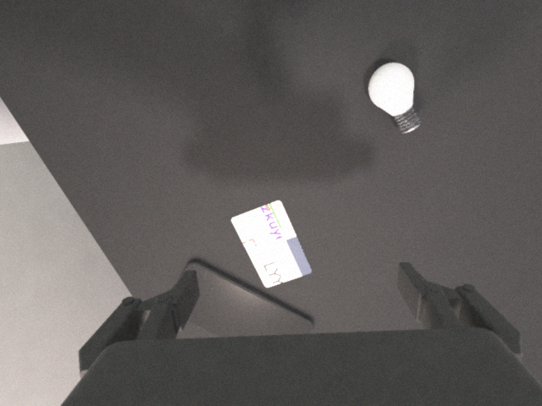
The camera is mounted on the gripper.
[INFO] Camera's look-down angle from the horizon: 70 degrees
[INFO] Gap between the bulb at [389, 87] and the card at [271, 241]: 4.7 inches
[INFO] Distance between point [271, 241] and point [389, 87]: 6.9 inches
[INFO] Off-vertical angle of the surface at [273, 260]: 90 degrees
